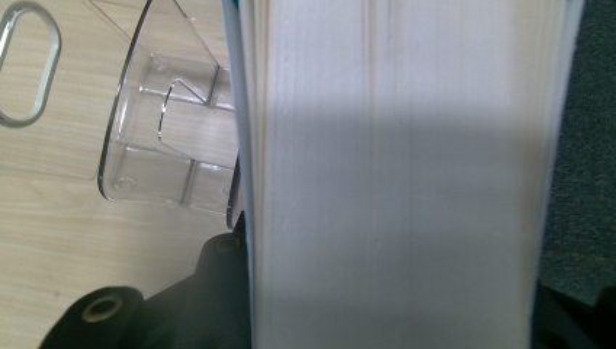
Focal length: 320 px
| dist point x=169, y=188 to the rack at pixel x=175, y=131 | 56 mm |
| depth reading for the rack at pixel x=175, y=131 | 310 mm |
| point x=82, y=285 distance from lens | 298 mm |
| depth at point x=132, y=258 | 298 mm |
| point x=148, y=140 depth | 310 mm |
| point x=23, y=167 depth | 314 mm |
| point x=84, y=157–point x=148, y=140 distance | 67 mm |
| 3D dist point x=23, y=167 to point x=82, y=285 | 133 mm |
